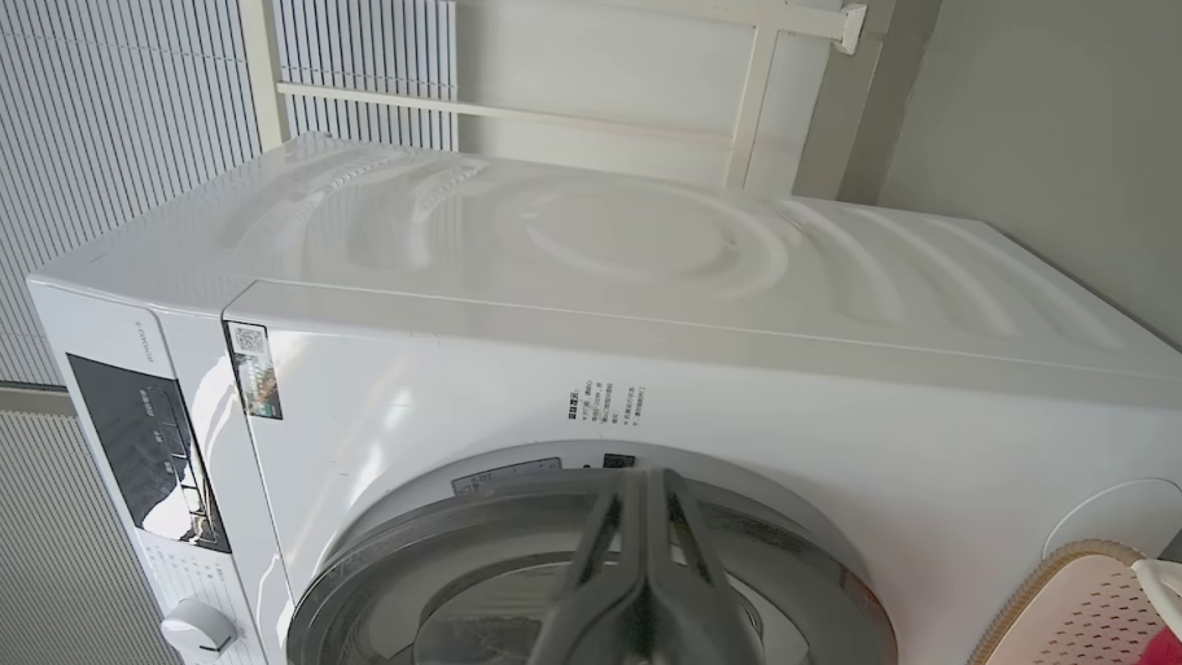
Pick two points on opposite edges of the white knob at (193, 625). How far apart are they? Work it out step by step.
True span ≈ 4.9 cm
Edge pixels: (175, 607), (219, 651)
Apparent span = √((219 − 175)² + (651 − 607)²) = 62 px
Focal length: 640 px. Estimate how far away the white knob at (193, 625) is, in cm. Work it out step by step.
Depth = focal length × true span ÷ apparent span = 640 × 4.9 ÷ 62 = 50.6 cm
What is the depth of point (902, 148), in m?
0.989
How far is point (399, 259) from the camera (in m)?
0.441
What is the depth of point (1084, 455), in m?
0.411
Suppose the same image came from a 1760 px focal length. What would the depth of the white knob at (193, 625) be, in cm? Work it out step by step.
Depth = focal length × true span ÷ apparent span = 1760 × 4.9 ÷ 62 = 139.1 cm
